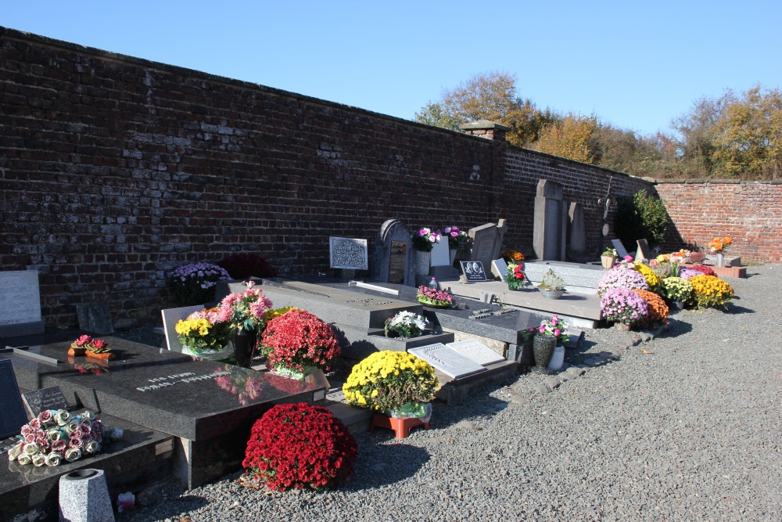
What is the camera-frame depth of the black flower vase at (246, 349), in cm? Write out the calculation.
Edges: (245, 330), (243, 367)
Real size across the line of sight: about 33.8 cm
Apparent size = sqrt((245 - 243)^2 + (367 - 330)^2) = 37 px
Focal length: about 620 px
Depth = focal length * real size / apparent size = 620 * 33.8 / 37 = 566.4 cm
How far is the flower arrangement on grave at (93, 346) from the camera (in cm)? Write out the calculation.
Edges: (68, 348), (114, 355)
Real size across the line of sight: about 36.5 cm
Apparent size = sqrt((114 - 68)^2 + (355 - 348)^2) = 47 px
Depth = focal length * real size / apparent size = 620 * 36.5 / 47 = 481.5 cm
